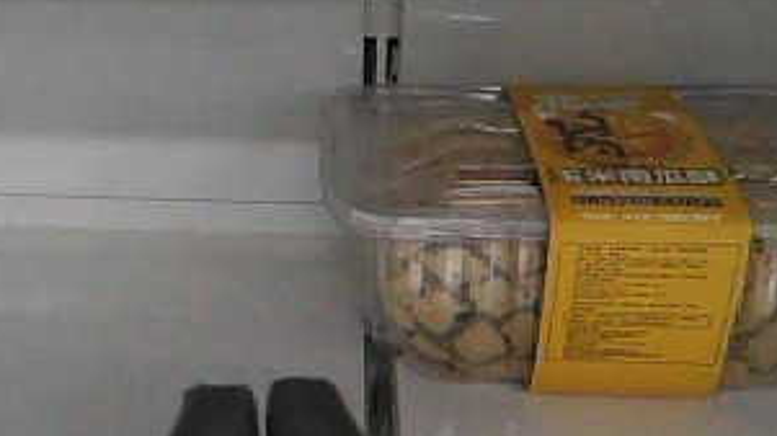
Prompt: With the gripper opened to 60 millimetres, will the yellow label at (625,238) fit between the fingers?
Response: No.

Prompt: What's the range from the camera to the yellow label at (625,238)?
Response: Roughly 46.8 centimetres.

